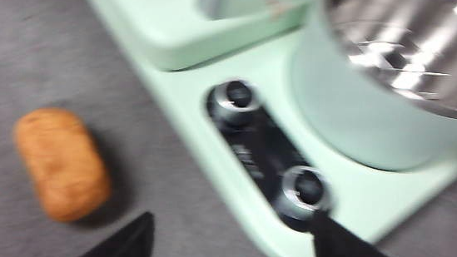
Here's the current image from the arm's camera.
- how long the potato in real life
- 8.8 cm.
